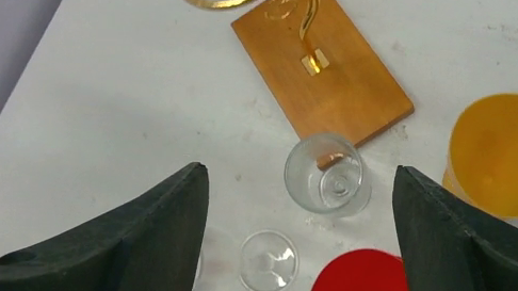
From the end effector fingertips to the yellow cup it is 244 mm.
